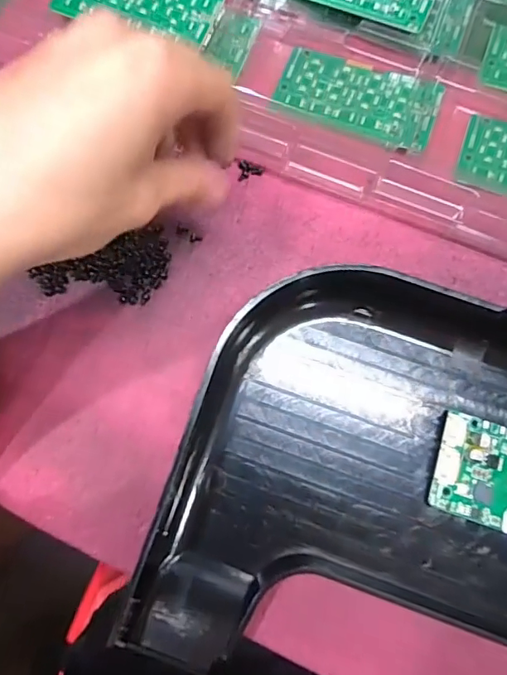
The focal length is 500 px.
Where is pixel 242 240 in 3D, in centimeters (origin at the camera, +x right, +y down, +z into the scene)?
(-0.6, -5.5, 27.6)

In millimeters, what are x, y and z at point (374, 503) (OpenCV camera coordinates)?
(59, 80, 259)

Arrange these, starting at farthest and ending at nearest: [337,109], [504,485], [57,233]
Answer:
[337,109] → [504,485] → [57,233]

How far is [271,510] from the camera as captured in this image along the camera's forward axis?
0.256 meters

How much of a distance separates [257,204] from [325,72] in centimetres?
9.6

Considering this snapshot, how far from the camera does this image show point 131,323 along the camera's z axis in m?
0.267

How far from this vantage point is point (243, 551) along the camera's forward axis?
253 millimetres

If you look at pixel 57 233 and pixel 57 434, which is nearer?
pixel 57 233

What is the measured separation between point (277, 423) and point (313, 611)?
3.51 inches

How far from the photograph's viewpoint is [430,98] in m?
0.282

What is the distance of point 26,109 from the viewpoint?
13.6cm

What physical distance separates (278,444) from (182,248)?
11.7cm

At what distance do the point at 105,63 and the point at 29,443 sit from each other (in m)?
0.191

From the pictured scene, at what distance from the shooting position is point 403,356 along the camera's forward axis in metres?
0.267

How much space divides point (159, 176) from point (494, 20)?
26.5 cm

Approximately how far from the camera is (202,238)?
0.905 ft

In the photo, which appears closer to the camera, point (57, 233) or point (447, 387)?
point (57, 233)

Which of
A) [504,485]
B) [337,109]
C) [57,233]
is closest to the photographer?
[57,233]

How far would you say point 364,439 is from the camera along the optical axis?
261mm

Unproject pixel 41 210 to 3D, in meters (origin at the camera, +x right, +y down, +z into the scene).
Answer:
(-0.063, -0.038, 0.142)

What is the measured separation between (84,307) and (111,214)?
11.5 cm

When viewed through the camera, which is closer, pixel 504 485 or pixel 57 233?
pixel 57 233

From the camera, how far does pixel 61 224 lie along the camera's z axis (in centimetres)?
14.9
